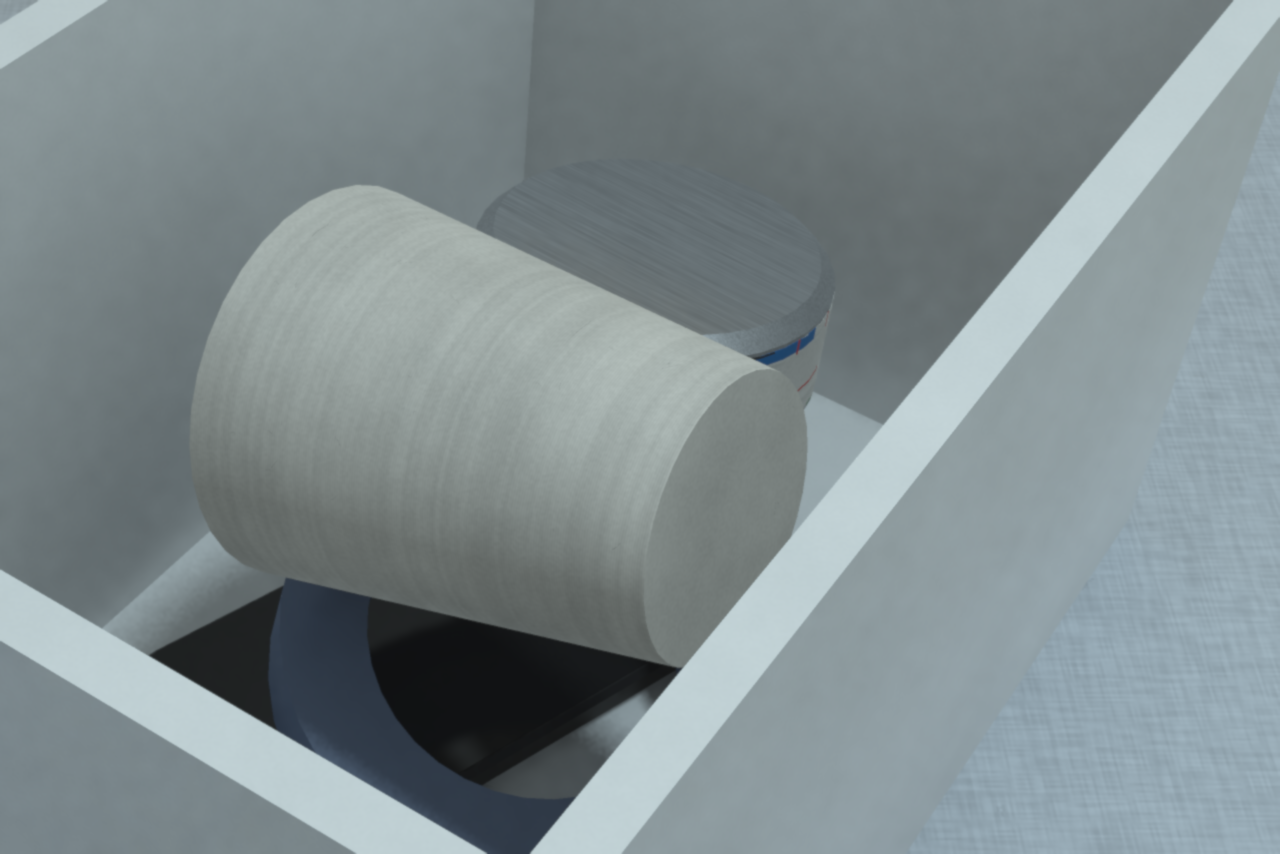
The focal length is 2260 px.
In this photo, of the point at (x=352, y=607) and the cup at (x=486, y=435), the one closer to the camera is the cup at (x=486, y=435).
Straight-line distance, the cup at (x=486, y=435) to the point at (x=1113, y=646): 0.222 m.
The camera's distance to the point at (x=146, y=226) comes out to 0.487 m.
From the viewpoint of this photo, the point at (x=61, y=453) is 0.496 m away.
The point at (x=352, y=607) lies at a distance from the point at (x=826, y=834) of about 0.123 m.
